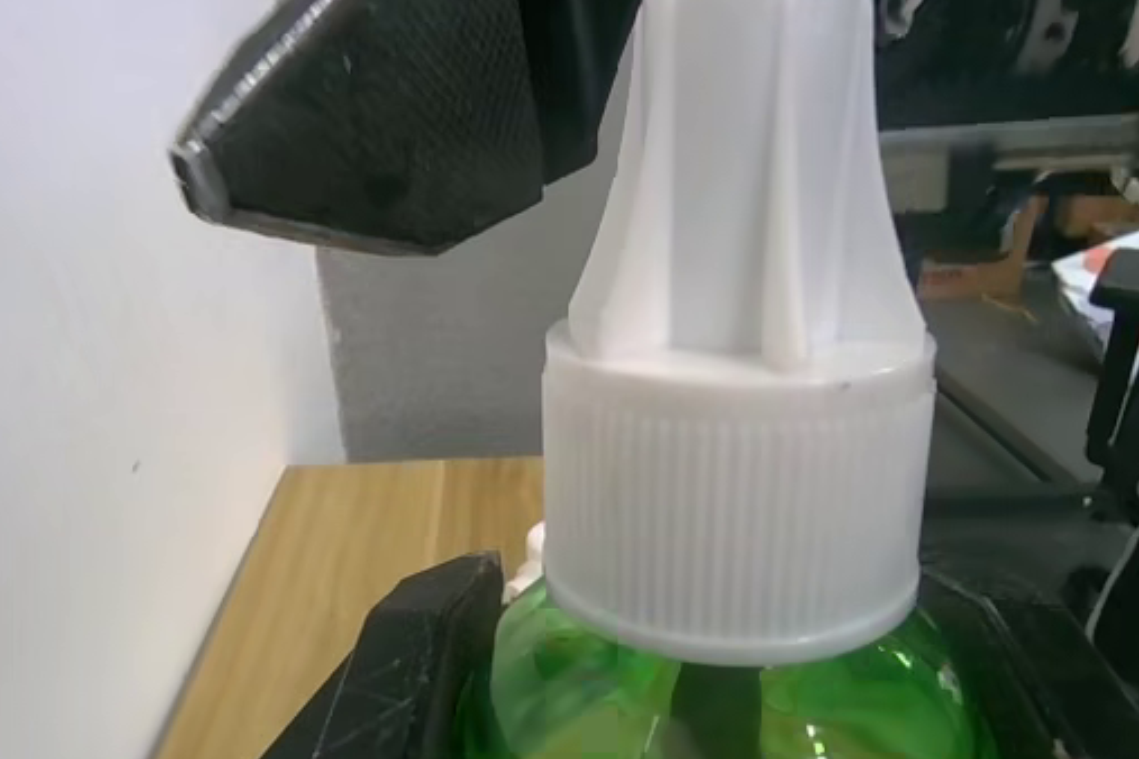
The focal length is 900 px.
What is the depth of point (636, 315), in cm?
6.0
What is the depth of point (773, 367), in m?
0.06
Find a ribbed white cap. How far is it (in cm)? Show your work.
Pixel: (740, 371)
Edges: (571, 313), (917, 313)
Apparent span = 917 − 571 = 346 px
True span ≈ 2.4 cm
Distance = focal length × true span / apparent span = 900 × 2.4 / 346 = 6.2 cm
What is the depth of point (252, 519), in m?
0.50
